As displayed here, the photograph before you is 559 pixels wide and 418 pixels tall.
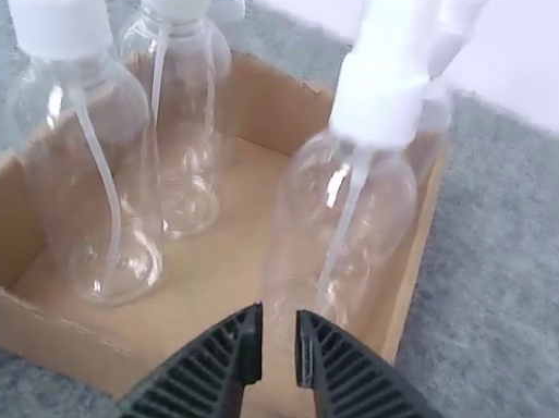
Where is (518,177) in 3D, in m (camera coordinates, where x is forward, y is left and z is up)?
(0.299, -0.149, 0.020)

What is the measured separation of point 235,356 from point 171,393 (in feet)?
0.061

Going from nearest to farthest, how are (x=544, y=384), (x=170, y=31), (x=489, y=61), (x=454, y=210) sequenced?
1. (x=170, y=31)
2. (x=544, y=384)
3. (x=454, y=210)
4. (x=489, y=61)

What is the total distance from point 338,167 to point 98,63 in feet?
0.240

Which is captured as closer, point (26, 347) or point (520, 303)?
point (26, 347)

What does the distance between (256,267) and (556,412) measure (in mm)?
146

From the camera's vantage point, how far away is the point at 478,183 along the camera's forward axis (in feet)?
0.954

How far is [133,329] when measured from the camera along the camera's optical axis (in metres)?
0.205

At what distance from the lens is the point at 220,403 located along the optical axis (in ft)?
0.314

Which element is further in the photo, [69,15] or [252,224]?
[252,224]

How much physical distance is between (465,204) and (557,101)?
0.117m

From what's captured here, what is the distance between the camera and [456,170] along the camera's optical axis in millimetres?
296

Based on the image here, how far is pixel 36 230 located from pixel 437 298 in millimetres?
184

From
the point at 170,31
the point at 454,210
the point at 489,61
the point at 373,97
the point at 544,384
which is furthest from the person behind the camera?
the point at 489,61

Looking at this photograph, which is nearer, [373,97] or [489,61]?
[373,97]

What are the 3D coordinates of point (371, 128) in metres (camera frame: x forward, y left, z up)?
(0.131, -0.025, 0.021)

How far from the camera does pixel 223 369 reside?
10.5 centimetres

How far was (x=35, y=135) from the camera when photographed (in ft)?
0.490

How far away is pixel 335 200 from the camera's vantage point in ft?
0.507

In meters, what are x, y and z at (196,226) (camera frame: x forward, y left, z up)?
(0.242, 0.040, -0.009)

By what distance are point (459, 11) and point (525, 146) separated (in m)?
0.208

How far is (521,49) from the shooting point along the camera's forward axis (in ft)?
1.044

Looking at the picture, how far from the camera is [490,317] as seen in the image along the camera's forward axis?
230mm
